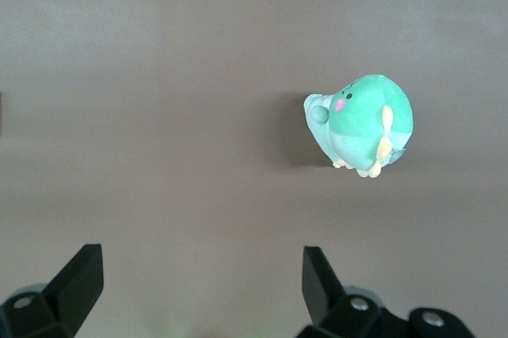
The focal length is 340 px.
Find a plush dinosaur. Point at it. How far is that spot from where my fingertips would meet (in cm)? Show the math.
Where the fingertips would meet: at (206, 254), depth ≈ 16.4 cm
Plush dinosaur: at (362, 124), depth ≈ 42.1 cm
Ahead = object depth − fingertip depth = 42.1 − 16.4 = 25.7 cm
Right of the fingertips ≈ 17.6 cm
Down from the fingertips ≈ -6.7 cm
Total distance = √(ahead² + right² + down²) = √(25.7² + 17.6² + (-6.7)²) = 31.9 cm
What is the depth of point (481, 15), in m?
0.563
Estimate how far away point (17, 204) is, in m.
0.623
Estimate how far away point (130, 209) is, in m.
0.623
